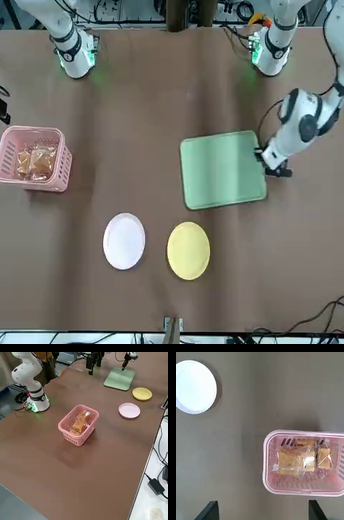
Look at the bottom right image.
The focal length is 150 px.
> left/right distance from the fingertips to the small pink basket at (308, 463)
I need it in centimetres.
Looks like 12.3 centimetres right.
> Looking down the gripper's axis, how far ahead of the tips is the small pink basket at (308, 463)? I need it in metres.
I'd say 0.345 metres.
